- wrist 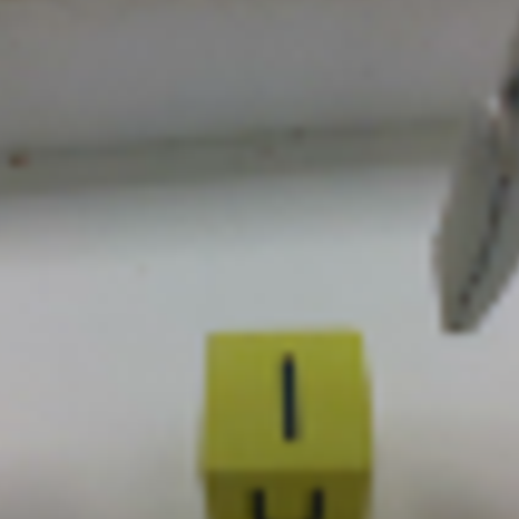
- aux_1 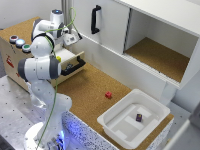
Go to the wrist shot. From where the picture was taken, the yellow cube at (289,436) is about 20.5 cm away.
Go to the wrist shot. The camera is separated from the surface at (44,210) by 29.0 cm.
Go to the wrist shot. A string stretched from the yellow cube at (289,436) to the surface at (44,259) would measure 10.3 cm.
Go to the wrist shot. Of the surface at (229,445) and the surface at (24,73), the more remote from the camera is the surface at (24,73).
